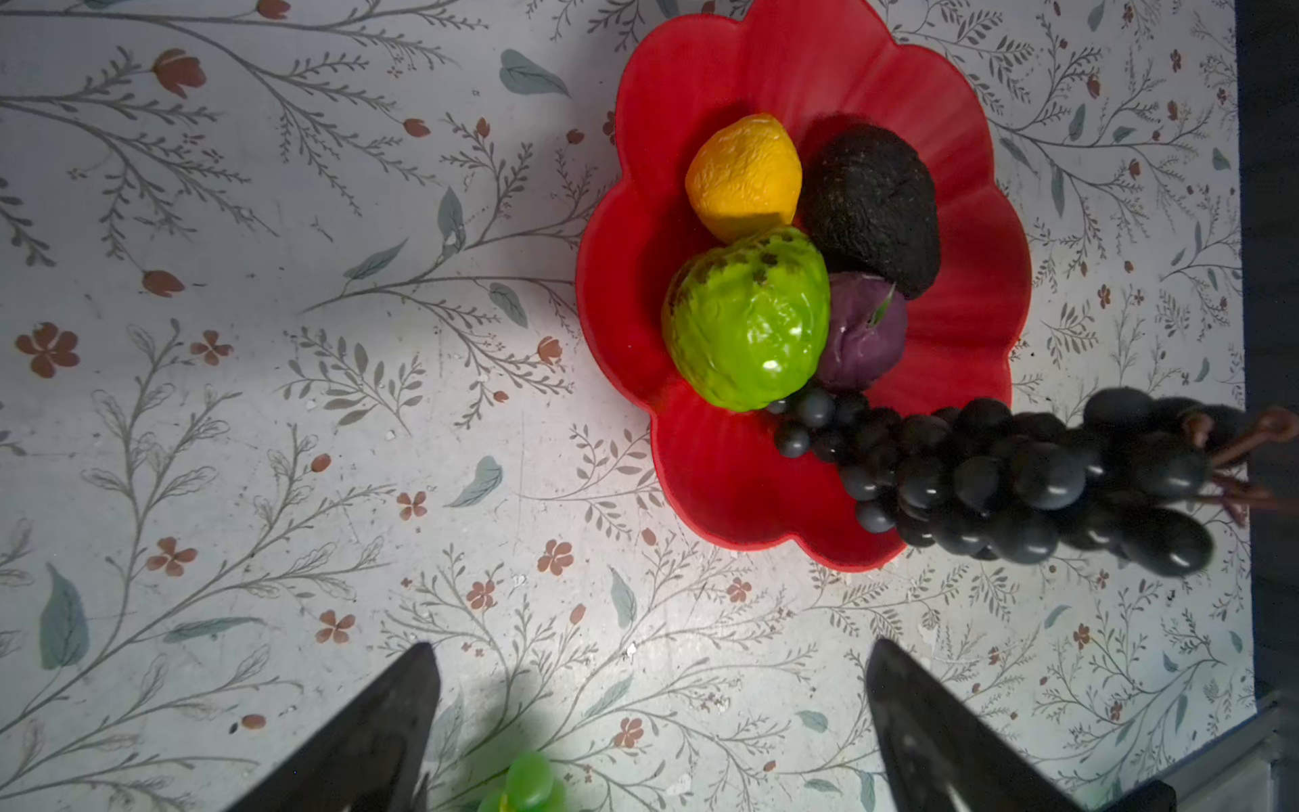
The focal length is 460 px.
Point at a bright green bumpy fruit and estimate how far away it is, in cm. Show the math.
Pixel: (746, 306)
Edge pixels: (669, 351), (829, 297)
Size in the image = √((829 − 669)² + (351 − 297)²) = 169 px
Physical size ≈ 6.9 cm
Depth = focal length × physical size / size in the image = 460 × 6.9 / 169 = 18.8 cm
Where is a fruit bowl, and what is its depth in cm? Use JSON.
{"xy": [809, 63], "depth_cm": 22.5}
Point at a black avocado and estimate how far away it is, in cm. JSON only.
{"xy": [868, 184], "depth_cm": 21.8}
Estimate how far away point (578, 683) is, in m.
0.23
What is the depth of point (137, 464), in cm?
16.9
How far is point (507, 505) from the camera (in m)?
0.21
